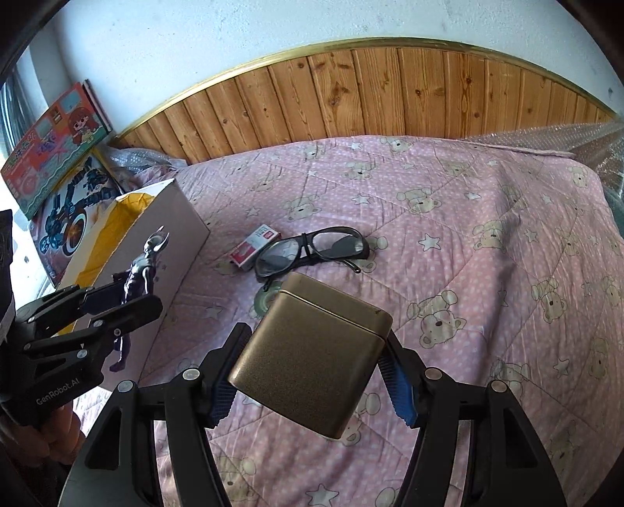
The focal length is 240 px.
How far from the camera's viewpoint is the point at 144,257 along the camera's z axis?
0.459 feet

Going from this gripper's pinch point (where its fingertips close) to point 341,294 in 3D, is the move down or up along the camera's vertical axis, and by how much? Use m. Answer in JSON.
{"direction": "up", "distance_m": 0.025}

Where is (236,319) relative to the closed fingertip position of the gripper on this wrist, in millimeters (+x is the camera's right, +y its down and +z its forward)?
(-90, 28, 140)

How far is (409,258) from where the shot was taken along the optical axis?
0.27m

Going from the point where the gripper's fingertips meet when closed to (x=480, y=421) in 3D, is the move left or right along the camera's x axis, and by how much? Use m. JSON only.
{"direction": "right", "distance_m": 0.055}

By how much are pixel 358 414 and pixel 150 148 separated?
35.94 inches

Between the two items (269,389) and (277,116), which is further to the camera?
(277,116)

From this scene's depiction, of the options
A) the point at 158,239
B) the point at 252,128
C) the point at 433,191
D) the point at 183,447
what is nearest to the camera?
the point at 183,447

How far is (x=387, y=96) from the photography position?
0.39 metres

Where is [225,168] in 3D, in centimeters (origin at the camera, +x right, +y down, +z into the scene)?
(-21.6, -24.0, 54.1)

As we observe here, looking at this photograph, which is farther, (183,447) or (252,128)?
(252,128)

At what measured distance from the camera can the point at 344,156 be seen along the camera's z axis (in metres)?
0.44

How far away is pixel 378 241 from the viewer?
28.9 cm

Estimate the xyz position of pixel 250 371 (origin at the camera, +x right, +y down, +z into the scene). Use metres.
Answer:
(-0.021, 0.037, 0.076)

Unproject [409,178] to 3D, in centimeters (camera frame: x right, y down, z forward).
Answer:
(16.0, -14.1, 35.4)

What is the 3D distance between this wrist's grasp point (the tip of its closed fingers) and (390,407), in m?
0.12

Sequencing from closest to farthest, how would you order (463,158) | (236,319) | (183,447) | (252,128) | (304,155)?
1. (183,447)
2. (236,319)
3. (463,158)
4. (304,155)
5. (252,128)

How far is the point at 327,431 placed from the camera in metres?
0.07

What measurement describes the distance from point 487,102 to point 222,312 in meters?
0.62

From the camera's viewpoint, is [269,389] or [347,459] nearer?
[269,389]

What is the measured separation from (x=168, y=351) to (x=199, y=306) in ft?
0.25

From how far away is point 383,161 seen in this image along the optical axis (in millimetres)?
400

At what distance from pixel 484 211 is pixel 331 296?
31.0 cm

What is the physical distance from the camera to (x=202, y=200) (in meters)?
0.47

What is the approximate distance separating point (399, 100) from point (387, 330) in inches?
19.54

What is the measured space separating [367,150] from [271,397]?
1.553 ft

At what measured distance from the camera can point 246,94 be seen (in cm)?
44.7
